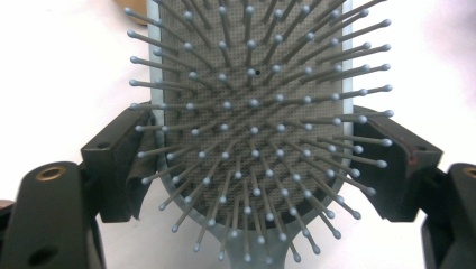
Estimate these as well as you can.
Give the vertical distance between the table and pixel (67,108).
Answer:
0.0 inches
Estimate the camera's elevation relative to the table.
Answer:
6.4 inches
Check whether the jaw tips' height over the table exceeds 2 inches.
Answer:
yes
